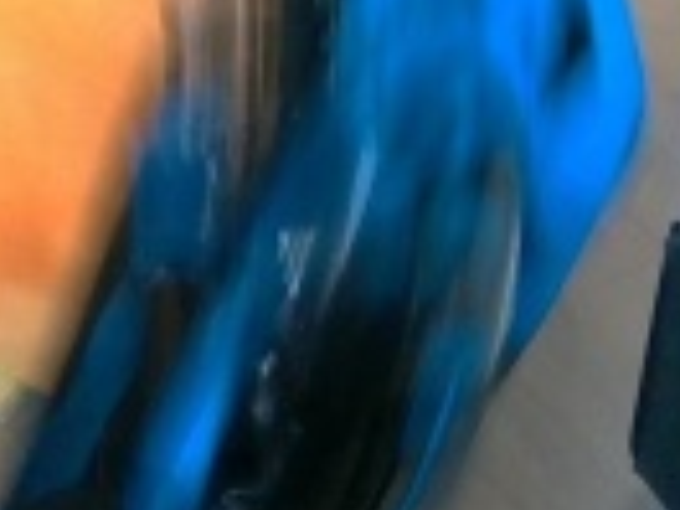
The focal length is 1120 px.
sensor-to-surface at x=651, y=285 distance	0.25 m
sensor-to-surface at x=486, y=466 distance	0.23 m
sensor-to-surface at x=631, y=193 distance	0.26 m
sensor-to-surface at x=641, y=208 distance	0.25 m
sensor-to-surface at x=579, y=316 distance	0.24 m
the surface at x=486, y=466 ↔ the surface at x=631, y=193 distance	0.07 m
